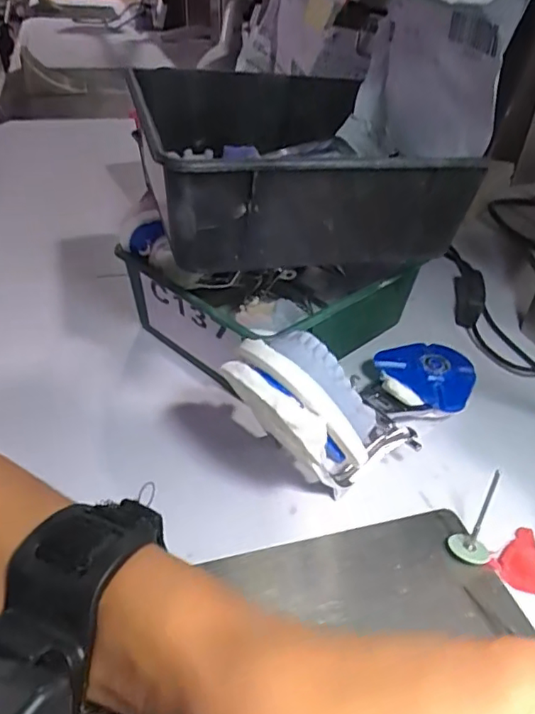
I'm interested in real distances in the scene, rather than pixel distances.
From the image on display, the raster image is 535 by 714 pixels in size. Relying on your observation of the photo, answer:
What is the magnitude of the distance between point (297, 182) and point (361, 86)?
0.175m

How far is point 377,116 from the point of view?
393 millimetres

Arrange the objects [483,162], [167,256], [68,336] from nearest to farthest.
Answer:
[483,162]
[167,256]
[68,336]

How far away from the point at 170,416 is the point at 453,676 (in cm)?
24.7

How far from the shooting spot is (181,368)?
38.2cm

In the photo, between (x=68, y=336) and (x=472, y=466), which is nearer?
(x=472, y=466)

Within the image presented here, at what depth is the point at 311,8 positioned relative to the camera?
0.567m

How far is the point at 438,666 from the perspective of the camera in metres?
0.132

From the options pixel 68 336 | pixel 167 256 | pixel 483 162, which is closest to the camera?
pixel 483 162

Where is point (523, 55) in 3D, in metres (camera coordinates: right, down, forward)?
(0.120, -0.141, 0.265)

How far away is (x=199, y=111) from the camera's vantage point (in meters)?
0.377

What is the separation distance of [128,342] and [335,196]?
0.202m

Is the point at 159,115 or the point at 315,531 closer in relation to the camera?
the point at 315,531

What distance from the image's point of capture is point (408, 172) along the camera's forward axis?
0.273 metres

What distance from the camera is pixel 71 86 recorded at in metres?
0.958

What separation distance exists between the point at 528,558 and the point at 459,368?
0.122 metres

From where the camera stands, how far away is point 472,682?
127 mm

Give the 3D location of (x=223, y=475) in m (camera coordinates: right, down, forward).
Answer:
(-0.025, 0.067, 0.320)

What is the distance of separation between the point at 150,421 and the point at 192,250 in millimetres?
123

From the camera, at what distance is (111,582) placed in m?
0.170

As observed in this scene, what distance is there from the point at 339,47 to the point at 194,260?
25.1 centimetres

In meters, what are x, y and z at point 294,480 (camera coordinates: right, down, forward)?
(0.015, 0.069, 0.316)
